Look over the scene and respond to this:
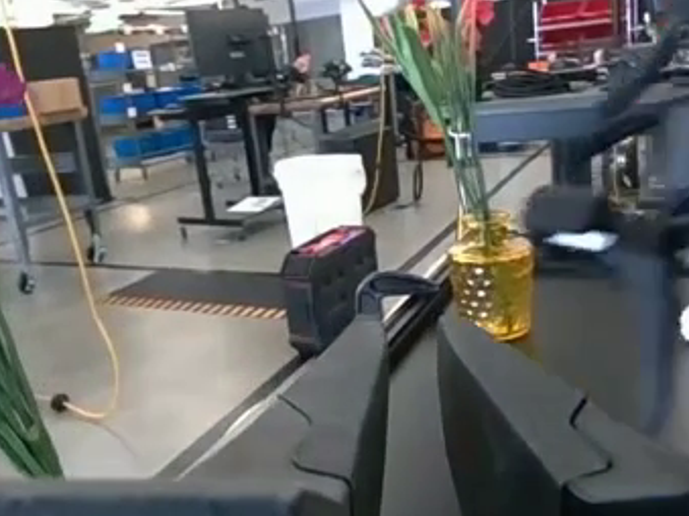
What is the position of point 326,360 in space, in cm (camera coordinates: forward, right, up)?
(8.5, -0.2, -1.3)

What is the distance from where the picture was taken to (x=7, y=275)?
4.010 m

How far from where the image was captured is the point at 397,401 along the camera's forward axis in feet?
1.585

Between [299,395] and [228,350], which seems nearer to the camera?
[299,395]

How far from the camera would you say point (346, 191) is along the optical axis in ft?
10.611

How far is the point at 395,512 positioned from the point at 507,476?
1.028 feet

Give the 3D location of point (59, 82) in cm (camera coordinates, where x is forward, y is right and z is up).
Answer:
(368.1, -160.8, 99.5)

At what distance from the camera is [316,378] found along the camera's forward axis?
0.080 metres

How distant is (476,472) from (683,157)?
0.211m

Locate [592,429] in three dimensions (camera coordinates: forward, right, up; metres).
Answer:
(0.067, 0.025, -0.017)

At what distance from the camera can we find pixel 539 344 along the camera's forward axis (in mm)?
538

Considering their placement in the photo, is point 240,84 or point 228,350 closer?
point 228,350

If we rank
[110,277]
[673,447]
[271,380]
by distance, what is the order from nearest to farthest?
[673,447] → [271,380] → [110,277]

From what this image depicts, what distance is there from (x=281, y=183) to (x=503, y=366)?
325.6 centimetres

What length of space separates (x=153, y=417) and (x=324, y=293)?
743 mm

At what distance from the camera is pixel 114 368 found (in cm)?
267.0

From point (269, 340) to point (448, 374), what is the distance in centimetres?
268.2

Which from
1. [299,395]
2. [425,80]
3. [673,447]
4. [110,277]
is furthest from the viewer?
[110,277]

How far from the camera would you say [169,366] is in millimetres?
2624

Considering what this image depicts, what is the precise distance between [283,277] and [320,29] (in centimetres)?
341.4

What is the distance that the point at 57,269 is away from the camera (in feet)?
13.487

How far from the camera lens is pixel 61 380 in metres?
2.604

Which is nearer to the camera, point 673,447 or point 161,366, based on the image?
point 673,447
